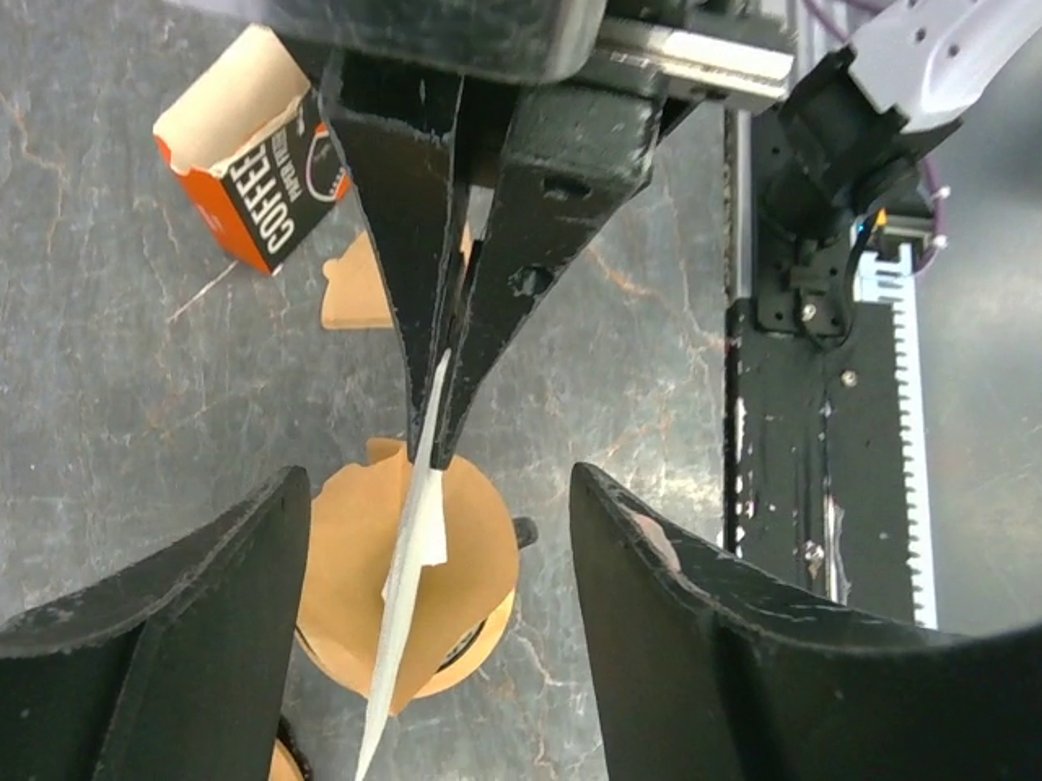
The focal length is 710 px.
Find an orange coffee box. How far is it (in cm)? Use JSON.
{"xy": [248, 155], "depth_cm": 41.9}
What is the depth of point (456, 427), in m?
0.19
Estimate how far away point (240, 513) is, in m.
0.12
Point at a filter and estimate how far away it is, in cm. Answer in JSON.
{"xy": [477, 545], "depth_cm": 30.7}
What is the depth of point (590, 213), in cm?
11.7
